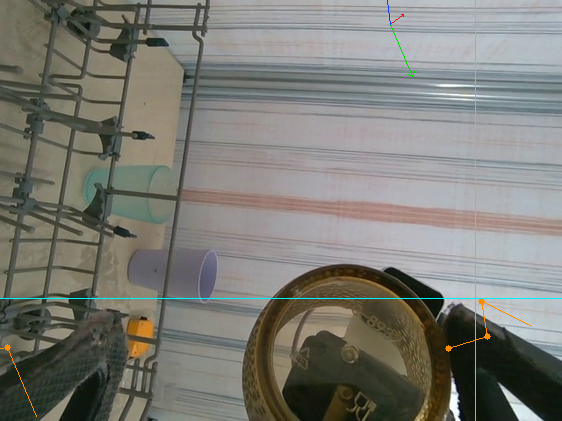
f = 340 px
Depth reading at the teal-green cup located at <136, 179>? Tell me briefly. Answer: Approximately 41.7 cm.
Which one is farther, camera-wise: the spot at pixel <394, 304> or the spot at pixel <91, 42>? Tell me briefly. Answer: Farther: the spot at pixel <91, 42>
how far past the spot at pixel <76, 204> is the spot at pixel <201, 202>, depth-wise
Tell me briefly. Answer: Just about 30.6 cm.
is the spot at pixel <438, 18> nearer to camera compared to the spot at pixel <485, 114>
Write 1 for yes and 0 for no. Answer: 1
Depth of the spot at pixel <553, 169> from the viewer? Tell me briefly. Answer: About 64.7 cm from the camera.
